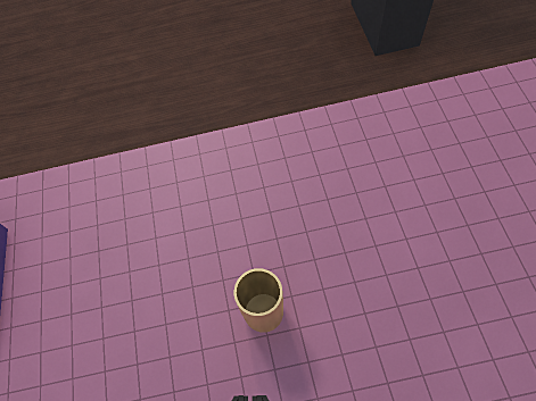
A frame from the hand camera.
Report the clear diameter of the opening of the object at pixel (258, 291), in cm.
2.9

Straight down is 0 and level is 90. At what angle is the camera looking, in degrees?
28

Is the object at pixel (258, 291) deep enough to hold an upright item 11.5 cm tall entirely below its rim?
No.

